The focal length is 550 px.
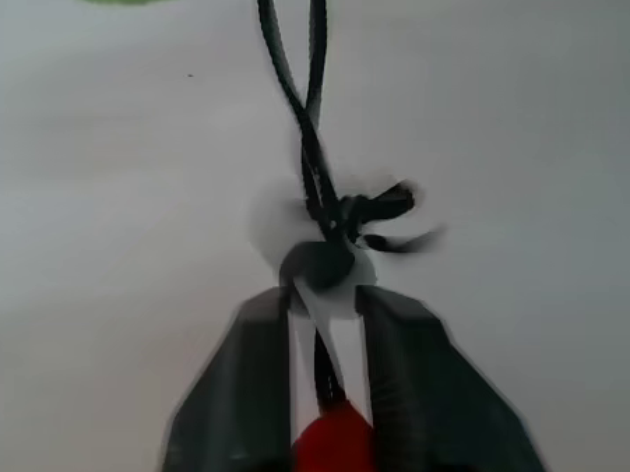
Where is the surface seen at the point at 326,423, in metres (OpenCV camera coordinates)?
(0.002, 0.032, 0.091)

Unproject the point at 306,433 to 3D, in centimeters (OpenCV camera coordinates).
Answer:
(-0.1, 3.3, 9.0)

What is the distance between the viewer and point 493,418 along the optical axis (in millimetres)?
68

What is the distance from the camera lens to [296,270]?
0.114m

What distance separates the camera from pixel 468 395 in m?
0.070

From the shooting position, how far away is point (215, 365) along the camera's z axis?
0.239 ft

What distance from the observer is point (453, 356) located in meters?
0.076

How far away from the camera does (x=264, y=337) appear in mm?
78

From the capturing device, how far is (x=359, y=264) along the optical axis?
117 millimetres

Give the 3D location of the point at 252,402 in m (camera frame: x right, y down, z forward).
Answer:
(-0.008, 0.021, 0.067)

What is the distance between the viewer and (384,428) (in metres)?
0.077

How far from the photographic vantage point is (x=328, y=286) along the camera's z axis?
114mm
